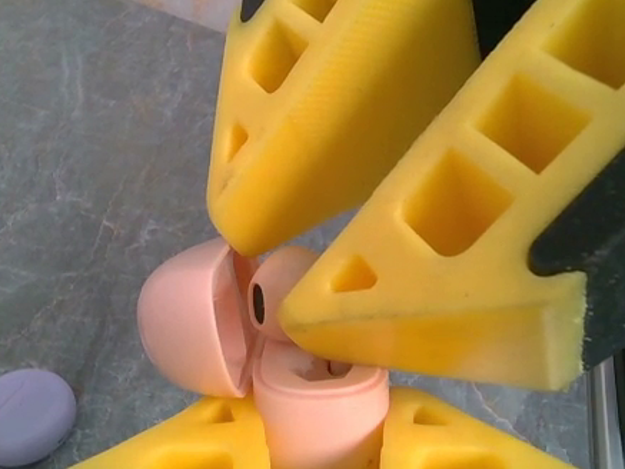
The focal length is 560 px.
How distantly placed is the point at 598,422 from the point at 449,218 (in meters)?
0.370

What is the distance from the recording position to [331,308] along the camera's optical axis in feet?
0.228

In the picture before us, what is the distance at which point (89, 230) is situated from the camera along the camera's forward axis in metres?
0.406

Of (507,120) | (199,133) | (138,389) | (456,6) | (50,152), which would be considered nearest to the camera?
(507,120)

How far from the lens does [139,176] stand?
460 mm

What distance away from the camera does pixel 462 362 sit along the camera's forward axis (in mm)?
73

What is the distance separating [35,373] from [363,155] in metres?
0.269

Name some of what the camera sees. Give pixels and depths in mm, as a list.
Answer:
- small pink earbud (273,288): 84 mm
- pink charging case (313,421): 75 mm
- lid (183,329): 78 mm

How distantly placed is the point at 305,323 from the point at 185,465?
0.90 inches

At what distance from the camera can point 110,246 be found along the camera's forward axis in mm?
398

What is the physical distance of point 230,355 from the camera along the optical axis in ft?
0.261

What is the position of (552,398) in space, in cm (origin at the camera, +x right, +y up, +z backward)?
(16.2, -11.0, -37.9)

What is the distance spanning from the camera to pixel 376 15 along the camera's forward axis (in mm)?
80

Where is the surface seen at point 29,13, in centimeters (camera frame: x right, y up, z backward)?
(-32.3, 25.2, -63.1)

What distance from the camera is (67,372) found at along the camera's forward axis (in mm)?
323

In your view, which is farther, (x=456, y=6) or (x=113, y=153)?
(x=113, y=153)

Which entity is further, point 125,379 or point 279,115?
point 125,379

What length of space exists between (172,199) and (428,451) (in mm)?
403
